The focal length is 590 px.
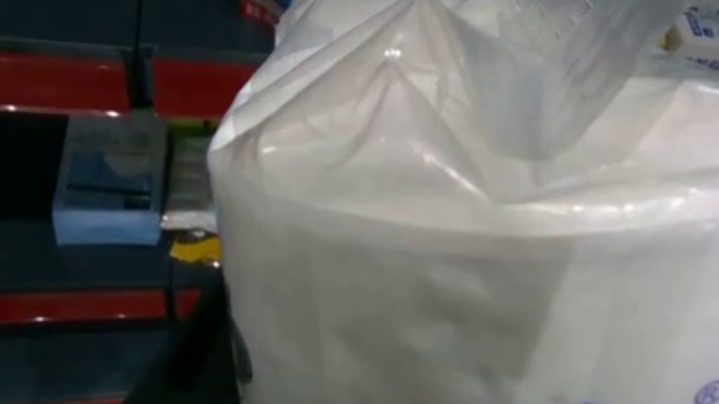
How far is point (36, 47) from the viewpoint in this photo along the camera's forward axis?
40.4 centimetres

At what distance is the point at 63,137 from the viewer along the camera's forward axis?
2.623ft

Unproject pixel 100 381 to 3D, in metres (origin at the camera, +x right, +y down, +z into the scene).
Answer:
(-0.449, 0.314, 1.056)

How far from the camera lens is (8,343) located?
1.038 meters

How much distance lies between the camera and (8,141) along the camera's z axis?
79.8 cm

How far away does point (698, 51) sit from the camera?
0.471 metres

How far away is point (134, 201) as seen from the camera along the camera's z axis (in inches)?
30.13

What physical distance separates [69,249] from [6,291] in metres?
0.081

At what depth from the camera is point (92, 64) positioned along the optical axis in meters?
0.410

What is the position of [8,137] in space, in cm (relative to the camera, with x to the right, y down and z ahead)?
(-44.6, -8.0, 80.0)

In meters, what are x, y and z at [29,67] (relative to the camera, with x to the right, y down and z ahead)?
(-0.212, -0.086, 0.407)

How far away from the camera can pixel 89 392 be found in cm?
104.7

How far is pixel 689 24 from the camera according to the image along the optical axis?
1.536ft
